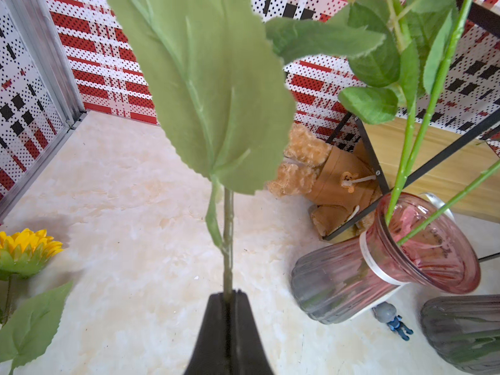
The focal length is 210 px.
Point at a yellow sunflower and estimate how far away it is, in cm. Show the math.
Pixel: (20, 254)
Edge pixels: (17, 233), (22, 277)
Span in pixels = √((22 − 17)² + (277 − 233)²) = 44 px
Actual span ≈ 5.9 cm
Distance from the camera = focal length × actual span ÷ span in pixels = 210 × 5.9 ÷ 44 = 28.2 cm
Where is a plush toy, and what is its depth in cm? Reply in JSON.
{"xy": [322, 172], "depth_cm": 41.4}
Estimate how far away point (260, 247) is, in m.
0.398
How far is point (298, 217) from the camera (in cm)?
45.4
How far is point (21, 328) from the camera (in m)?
0.244
